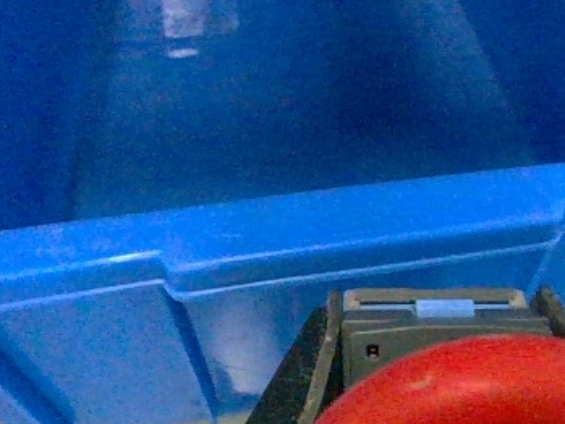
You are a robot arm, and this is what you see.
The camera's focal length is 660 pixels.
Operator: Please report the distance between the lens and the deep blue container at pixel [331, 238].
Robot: The camera is 7.5 inches from the deep blue container at pixel [331, 238].
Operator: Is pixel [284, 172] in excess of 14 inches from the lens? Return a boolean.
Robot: true
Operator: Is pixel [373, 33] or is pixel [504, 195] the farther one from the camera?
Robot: The farther one is pixel [373, 33].
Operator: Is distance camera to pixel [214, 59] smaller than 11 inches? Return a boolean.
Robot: false
